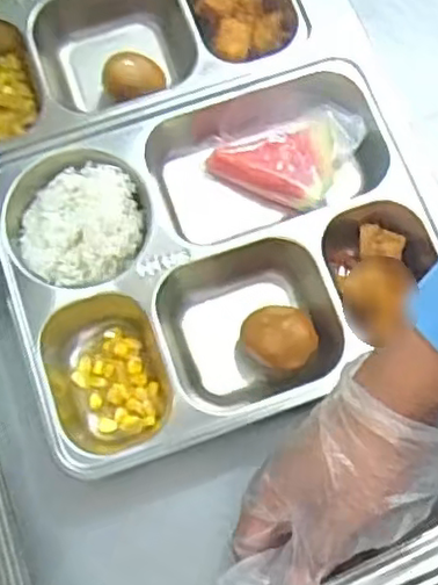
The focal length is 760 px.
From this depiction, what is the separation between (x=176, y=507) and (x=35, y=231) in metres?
0.205

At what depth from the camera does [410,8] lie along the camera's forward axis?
5.015 feet

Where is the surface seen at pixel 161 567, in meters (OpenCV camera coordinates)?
(-0.038, 0.179, 0.507)

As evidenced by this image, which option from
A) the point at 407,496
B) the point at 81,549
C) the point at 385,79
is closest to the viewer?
the point at 407,496

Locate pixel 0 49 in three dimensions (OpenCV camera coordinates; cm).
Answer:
(-16.4, -18.2, 55.6)

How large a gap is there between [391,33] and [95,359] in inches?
48.95

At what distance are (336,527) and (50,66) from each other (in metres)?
0.382

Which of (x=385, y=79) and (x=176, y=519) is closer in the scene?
(x=176, y=519)

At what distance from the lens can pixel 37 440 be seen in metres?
0.508

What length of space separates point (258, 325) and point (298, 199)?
3.80 inches

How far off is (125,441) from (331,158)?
23.9 centimetres

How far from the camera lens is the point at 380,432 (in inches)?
15.37

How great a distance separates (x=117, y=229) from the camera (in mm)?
509

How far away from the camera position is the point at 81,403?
1.664ft

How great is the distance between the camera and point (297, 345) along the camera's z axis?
49.1 cm

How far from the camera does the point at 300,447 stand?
418 millimetres

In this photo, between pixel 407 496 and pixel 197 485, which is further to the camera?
pixel 197 485

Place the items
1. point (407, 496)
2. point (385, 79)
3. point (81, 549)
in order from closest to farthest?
1. point (407, 496)
2. point (81, 549)
3. point (385, 79)

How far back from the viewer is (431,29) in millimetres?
1519

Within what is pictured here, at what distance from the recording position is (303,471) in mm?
411

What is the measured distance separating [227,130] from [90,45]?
0.424ft

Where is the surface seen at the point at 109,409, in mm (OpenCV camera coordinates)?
(-73, 77, 505)

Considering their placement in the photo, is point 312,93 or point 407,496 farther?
point 312,93
